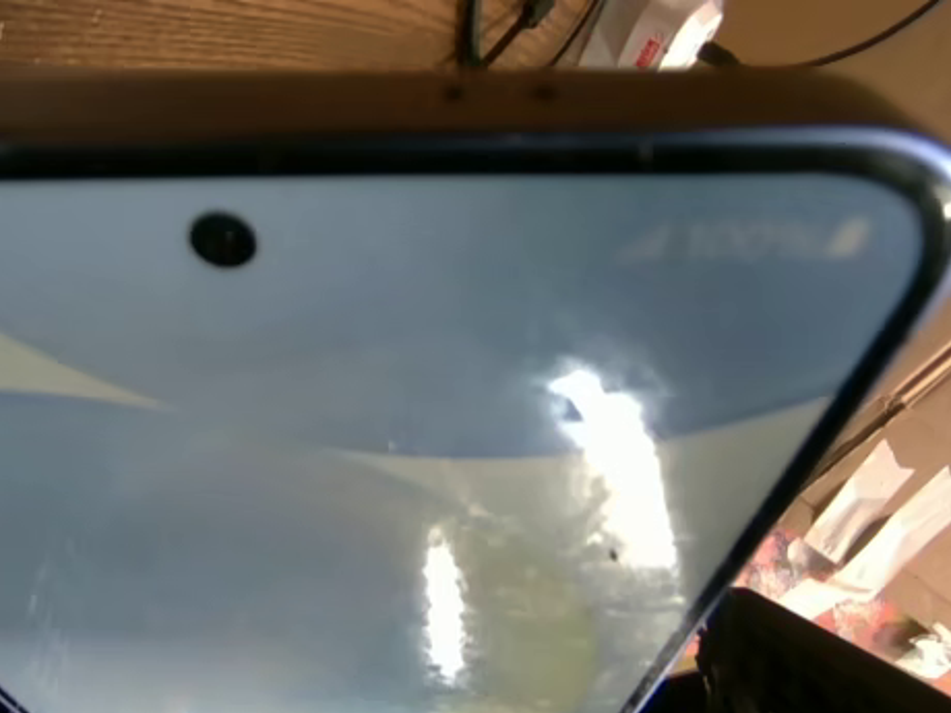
For the phone seen at column 298, row 393, give the up-or-down offset from the gripper's boresight in the wrist image.
=> 49 mm up
The phone seen at column 298, row 393 — depth?
=> approximately 49 mm
